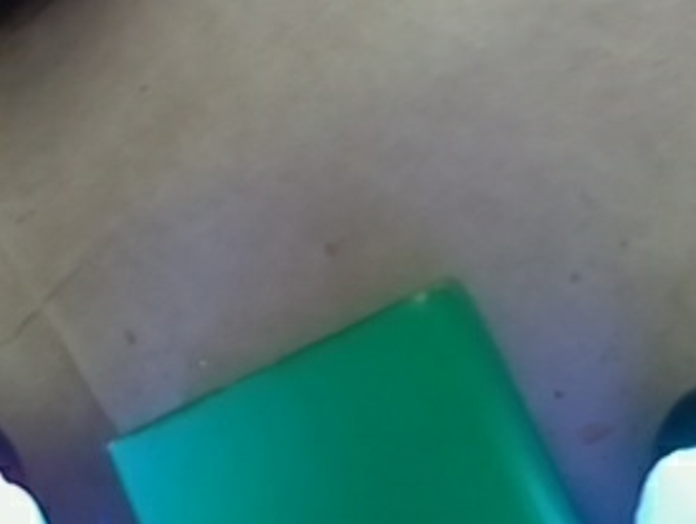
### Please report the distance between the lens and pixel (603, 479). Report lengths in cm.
Around 7.3 cm.

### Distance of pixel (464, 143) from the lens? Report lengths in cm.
The camera is 7.3 cm from pixel (464, 143).

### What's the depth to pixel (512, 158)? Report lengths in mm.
Somewhere near 72 mm.

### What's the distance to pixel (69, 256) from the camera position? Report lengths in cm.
Looks like 8.2 cm.

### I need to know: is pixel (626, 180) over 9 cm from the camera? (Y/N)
N

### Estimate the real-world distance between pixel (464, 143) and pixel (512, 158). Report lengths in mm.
Roughly 4 mm in a straight line.

